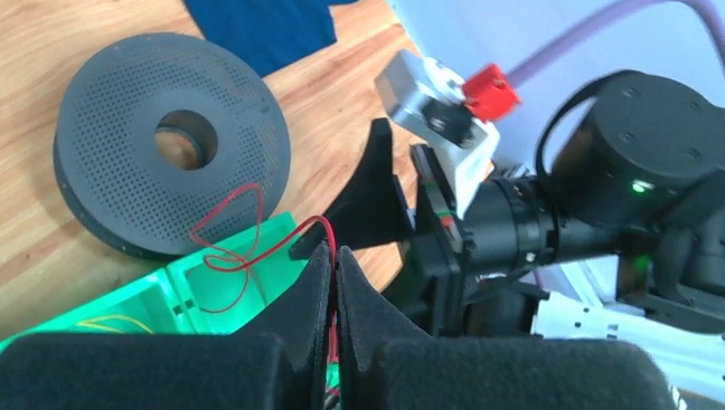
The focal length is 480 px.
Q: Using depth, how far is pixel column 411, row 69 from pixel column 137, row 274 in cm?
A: Roughly 32.7 cm.
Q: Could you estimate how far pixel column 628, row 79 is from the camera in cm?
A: Roughly 23.2 cm.
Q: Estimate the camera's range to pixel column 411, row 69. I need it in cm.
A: Roughly 22.9 cm.
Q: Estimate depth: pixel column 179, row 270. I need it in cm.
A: Roughly 37.2 cm.
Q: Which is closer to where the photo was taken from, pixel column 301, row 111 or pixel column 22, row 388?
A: Pixel column 22, row 388.
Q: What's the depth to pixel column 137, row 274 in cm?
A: Roughly 42.6 cm.
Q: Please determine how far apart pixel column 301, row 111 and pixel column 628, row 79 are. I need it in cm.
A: Roughly 38.7 cm.
